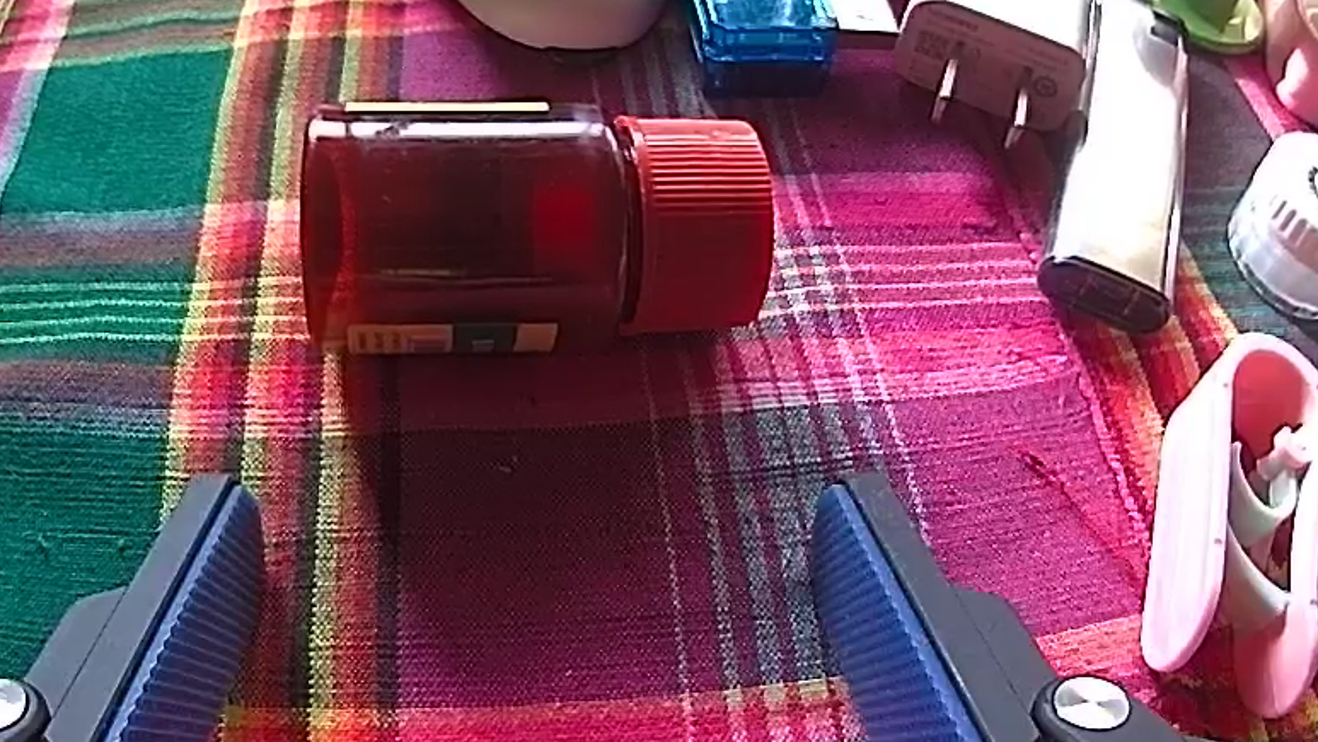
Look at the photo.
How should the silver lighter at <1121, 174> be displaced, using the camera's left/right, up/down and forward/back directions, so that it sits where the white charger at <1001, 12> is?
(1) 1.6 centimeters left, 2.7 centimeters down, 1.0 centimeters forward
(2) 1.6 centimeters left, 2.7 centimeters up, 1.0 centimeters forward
(2) 1.6 centimeters left, 2.7 centimeters up, 1.0 centimeters forward

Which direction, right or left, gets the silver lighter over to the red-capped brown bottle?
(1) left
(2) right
(1) left

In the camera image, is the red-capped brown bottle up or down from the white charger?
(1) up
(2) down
(2) down

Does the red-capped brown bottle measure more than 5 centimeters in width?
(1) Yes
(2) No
(2) No

